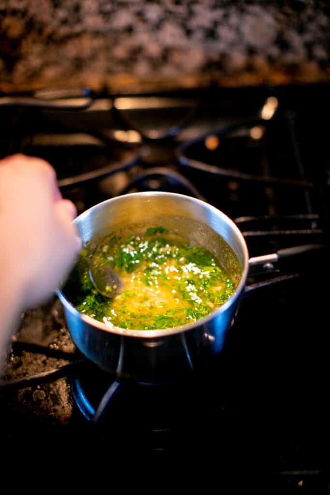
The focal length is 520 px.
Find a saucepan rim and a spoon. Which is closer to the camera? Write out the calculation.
Saucepan rim: at (172, 329), depth ≈ 42.8 cm
Spoon: at (103, 276), depth ≈ 54.6 cm
Compare the depths: 42.8 < 54.6
Closer to the camera: saucepan rim
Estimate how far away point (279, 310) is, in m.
0.59
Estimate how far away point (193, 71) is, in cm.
67.0
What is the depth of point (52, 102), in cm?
74.4
